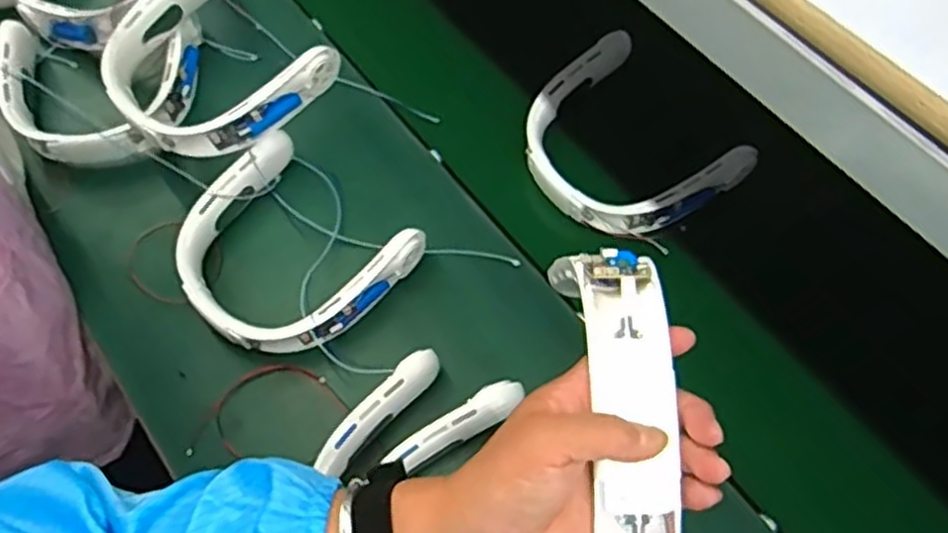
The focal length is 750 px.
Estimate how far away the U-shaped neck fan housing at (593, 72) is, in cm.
85.7
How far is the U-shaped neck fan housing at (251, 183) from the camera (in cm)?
80.8
